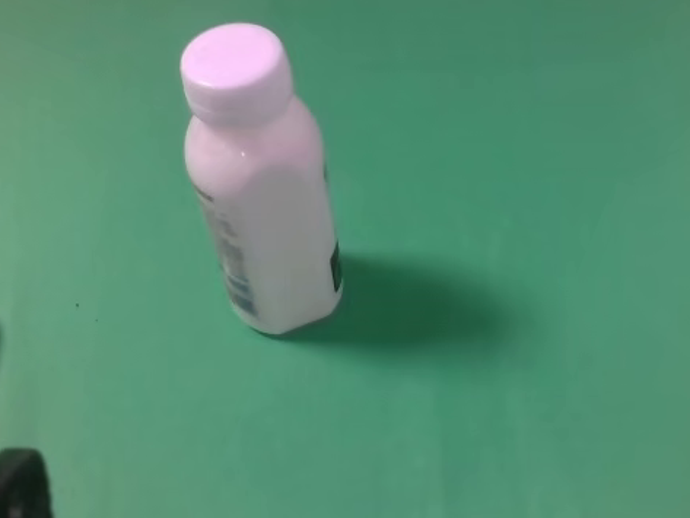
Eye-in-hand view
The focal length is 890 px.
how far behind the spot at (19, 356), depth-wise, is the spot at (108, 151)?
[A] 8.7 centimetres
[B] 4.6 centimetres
A
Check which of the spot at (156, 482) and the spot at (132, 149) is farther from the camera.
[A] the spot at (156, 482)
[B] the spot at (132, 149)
B
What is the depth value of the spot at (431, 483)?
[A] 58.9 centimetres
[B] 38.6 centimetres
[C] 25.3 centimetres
B
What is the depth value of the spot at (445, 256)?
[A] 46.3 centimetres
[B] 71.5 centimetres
A
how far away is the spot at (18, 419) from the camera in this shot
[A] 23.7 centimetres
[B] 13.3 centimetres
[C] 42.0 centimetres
C
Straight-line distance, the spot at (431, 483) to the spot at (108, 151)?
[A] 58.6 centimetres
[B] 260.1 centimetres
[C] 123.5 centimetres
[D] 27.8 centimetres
D
